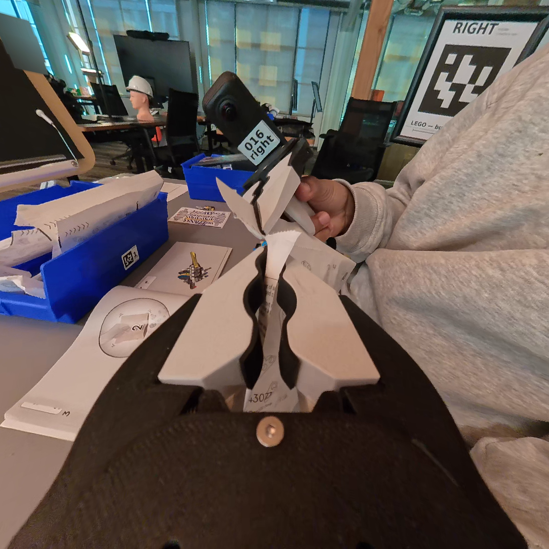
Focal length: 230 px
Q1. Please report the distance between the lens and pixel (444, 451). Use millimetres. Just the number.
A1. 51

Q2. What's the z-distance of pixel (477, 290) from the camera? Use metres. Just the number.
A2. 0.19

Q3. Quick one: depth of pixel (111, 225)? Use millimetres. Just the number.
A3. 343

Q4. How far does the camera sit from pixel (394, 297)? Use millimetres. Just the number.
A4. 261

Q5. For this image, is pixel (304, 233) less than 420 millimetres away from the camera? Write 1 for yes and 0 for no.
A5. 1

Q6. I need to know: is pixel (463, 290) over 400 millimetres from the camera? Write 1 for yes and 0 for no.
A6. 0

